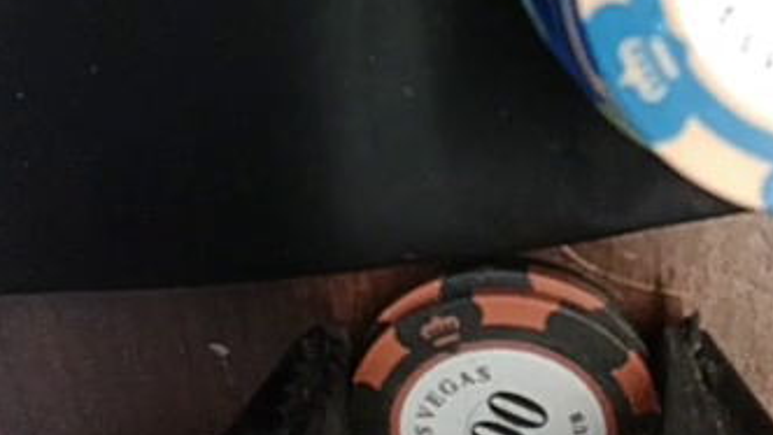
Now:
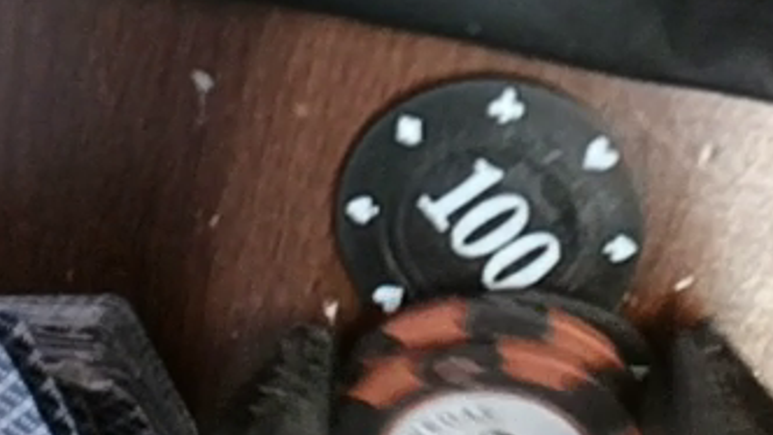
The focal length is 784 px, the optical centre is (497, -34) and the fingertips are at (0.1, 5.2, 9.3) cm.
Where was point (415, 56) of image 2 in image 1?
[380, 284]
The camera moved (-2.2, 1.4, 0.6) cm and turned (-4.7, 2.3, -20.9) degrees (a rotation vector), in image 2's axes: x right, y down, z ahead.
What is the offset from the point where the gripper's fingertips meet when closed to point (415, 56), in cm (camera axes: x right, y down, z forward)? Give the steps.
In image 1: (380, 284)
Lens distortion: too large to triangulate
Depth by eye: about 9.3 cm
Right of the camera = (x - centre x) * depth / focal length = (415 - 497) * 9.3 / 784 = -1.0 cm
Down from the camera = (y - centre y) * depth / focal length = (56 - (-34)) * 9.3 / 784 = 1.1 cm
From the fingertips = (right, down, depth) - fingertips = (-1.0, 1.1, 9.3) - (0.1, 5.2, 9.3) = (-1.1, -4.1, 0.0) cm
Between the fingers? no
